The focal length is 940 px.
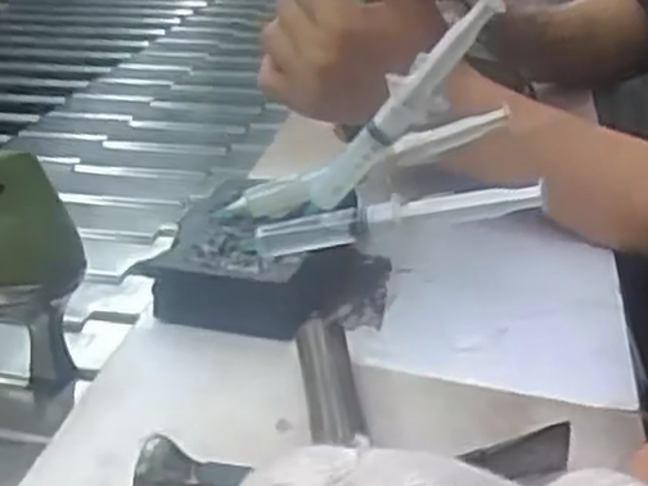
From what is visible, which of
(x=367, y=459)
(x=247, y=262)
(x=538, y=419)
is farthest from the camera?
(x=247, y=262)

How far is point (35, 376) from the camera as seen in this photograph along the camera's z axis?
0.53m

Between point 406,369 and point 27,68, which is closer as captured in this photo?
point 406,369

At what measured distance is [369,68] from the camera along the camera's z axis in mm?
562

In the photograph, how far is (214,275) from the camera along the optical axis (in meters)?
0.47

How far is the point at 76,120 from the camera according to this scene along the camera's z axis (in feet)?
3.27

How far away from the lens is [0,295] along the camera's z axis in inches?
19.63

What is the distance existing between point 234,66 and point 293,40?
2.008 feet

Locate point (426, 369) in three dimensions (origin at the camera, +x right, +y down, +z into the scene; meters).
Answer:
(0.049, 0.061, 0.460)

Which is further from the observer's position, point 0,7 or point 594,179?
point 0,7

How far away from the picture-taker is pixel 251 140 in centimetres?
92.7

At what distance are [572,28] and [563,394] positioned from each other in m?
0.51

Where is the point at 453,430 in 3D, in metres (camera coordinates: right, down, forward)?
(0.057, 0.083, 0.420)

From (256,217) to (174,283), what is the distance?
0.07 metres

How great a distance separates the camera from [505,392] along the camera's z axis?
1.447ft

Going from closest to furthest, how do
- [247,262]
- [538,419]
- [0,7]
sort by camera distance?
[538,419], [247,262], [0,7]

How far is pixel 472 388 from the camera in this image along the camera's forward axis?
44.4 centimetres

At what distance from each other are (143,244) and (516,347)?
1.097ft

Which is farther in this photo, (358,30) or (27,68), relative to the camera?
(27,68)

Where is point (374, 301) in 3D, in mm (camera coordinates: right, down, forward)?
(28, 32, 515)

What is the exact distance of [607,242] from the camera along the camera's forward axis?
57.0 centimetres

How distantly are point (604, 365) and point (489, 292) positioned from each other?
3.49 inches

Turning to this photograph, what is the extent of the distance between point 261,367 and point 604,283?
20.5 centimetres
